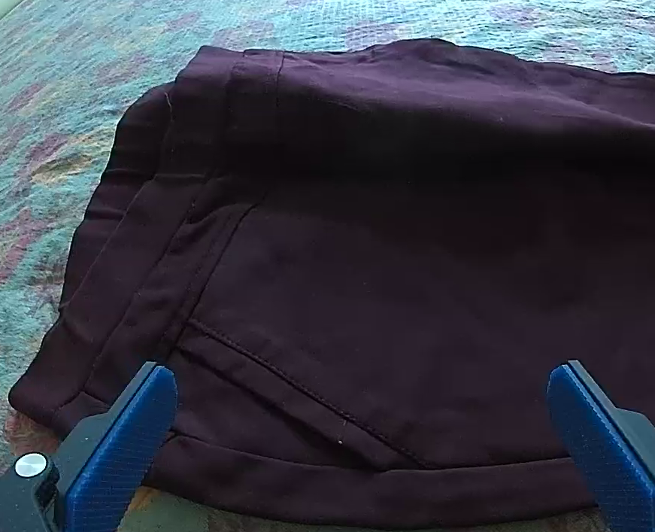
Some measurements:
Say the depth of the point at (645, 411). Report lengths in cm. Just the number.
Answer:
15.8
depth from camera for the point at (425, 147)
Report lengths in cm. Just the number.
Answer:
24.9
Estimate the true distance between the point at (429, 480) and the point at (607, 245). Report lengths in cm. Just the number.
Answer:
15.0
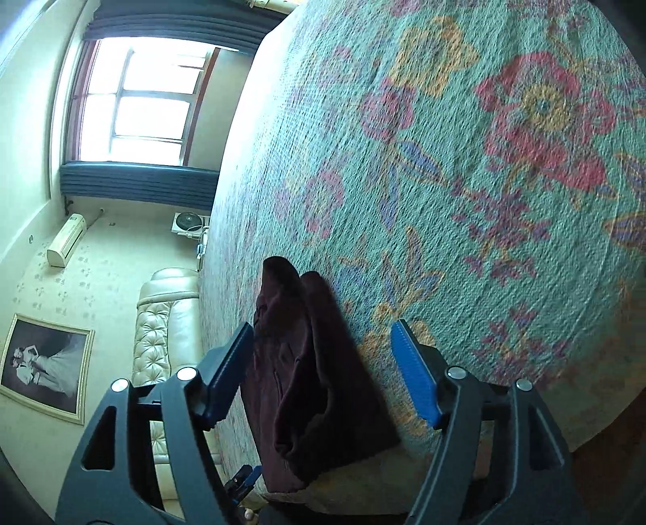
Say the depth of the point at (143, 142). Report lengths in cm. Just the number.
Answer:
228.7
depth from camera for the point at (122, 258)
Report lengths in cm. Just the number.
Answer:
215.4
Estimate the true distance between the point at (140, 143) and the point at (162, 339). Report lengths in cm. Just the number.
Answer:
255.1
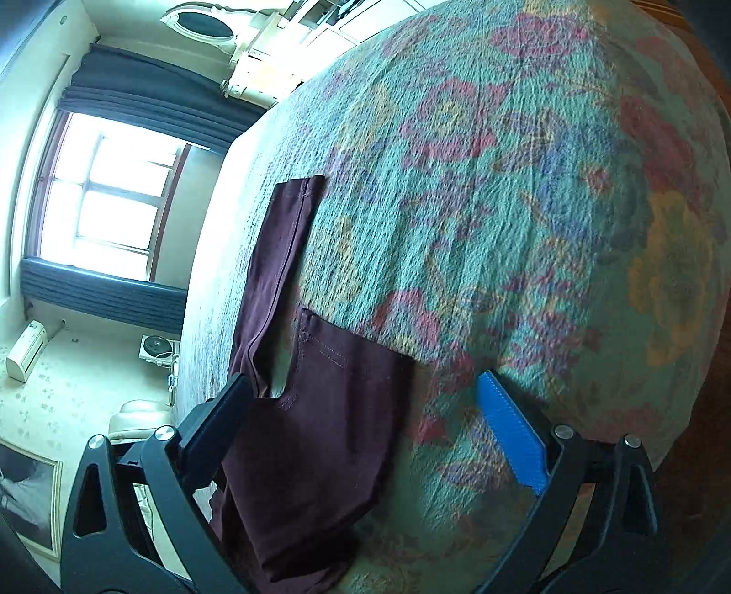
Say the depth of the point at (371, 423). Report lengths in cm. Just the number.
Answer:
14.0
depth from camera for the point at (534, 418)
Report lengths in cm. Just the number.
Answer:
7.0
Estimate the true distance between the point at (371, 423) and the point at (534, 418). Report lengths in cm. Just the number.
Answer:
9.1
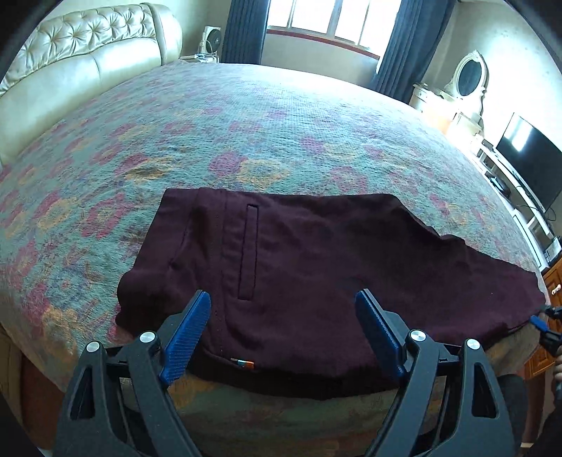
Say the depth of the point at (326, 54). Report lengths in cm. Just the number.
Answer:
208.0
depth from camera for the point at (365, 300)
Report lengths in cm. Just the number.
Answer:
9.6
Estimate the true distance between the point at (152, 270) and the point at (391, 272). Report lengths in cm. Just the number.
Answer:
22.0
